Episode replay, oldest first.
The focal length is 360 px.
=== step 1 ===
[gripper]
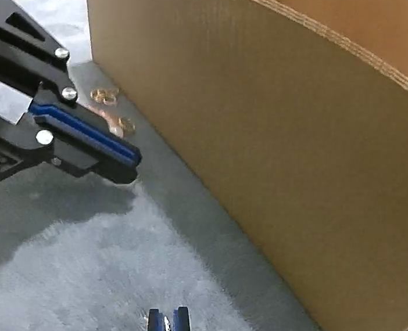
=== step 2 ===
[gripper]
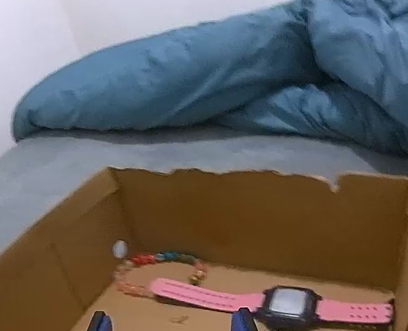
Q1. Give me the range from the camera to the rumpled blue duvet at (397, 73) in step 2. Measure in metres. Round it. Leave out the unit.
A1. 0.36

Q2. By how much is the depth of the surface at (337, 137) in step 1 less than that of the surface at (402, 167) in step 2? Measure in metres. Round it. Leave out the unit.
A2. 0.39

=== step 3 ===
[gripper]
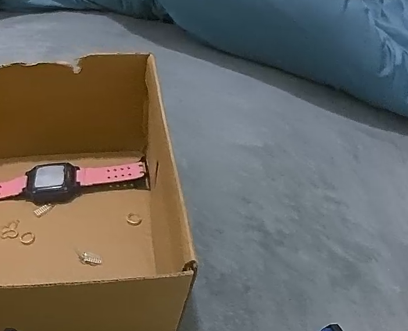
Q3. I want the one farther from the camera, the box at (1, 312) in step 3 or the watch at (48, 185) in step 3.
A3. watch

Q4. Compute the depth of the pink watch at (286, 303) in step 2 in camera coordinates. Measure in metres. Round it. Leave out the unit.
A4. 0.27

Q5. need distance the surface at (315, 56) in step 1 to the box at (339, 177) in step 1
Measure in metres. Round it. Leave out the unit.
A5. 0.03

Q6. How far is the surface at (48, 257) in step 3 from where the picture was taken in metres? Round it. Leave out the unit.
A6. 0.26

